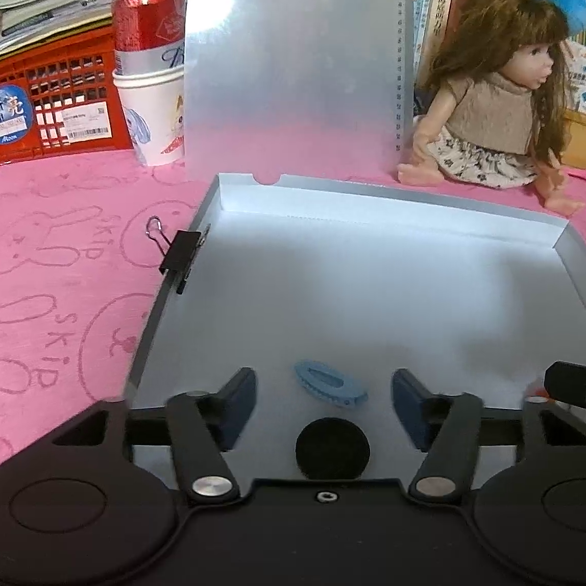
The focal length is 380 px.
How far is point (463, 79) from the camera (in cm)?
32.9
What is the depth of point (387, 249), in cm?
27.0
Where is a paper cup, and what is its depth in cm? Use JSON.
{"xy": [150, 80], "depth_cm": 27.0}
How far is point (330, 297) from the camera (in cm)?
23.3
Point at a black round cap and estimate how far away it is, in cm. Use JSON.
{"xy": [333, 446], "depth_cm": 16.3}
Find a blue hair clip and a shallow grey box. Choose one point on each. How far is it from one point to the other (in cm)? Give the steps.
Blue hair clip: at (328, 383), depth ≈ 18.5 cm
Shallow grey box: at (160, 314), depth ≈ 18.1 cm
Offset in the image plane ≈ 9.2 cm
Depth offset = 18.5 - 18.1 = 0.4 cm
Straight-line distance = √(offset in the image plane² + depth offset²) = √(9.2² + 0.4²) = 9.2 cm
